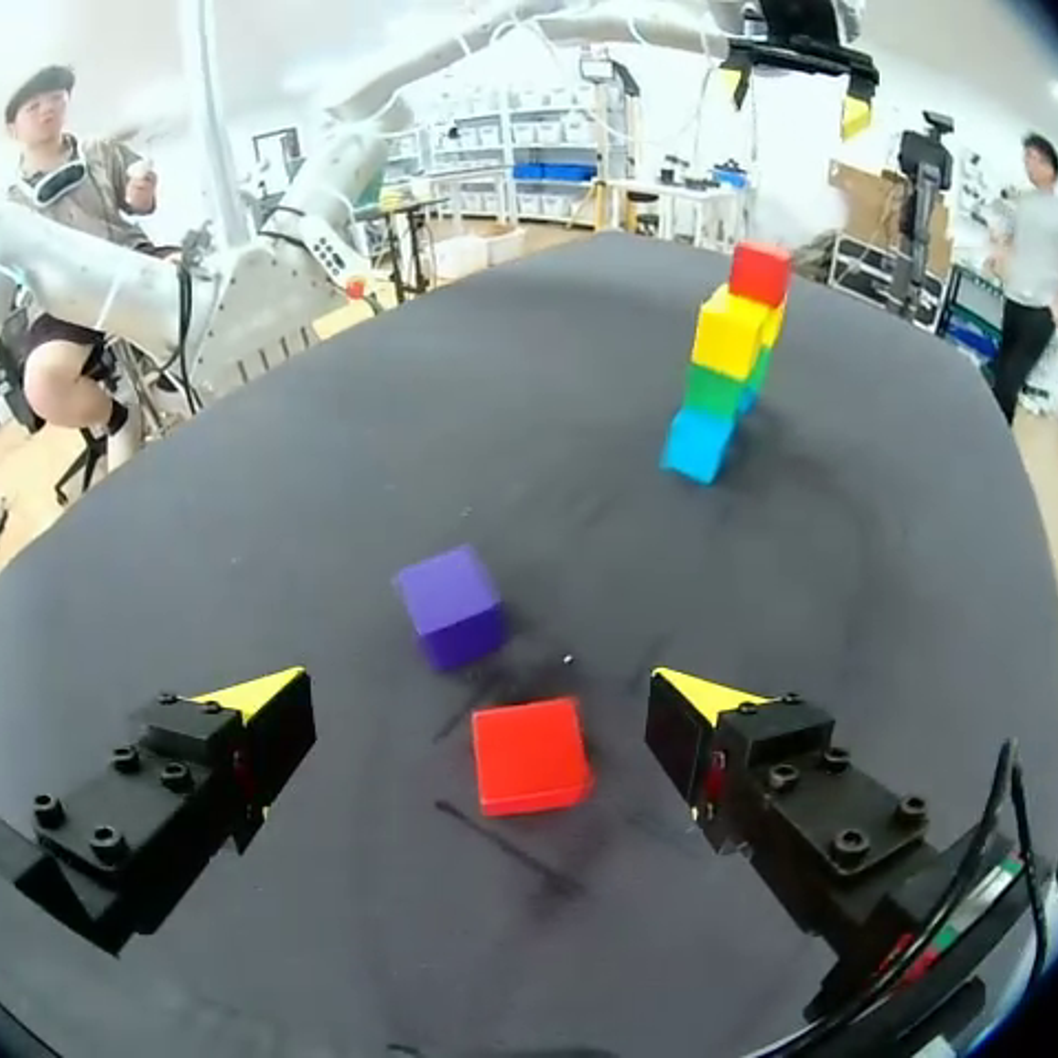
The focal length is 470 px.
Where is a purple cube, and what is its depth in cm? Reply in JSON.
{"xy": [446, 589], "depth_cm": 16.2}
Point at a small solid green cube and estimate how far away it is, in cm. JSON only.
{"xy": [715, 395], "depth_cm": 21.6}
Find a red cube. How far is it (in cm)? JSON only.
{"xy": [530, 750], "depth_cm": 12.0}
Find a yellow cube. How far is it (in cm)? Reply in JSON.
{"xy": [730, 331], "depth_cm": 19.0}
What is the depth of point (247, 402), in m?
0.338
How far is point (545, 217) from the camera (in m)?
4.091
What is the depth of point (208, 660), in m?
0.175
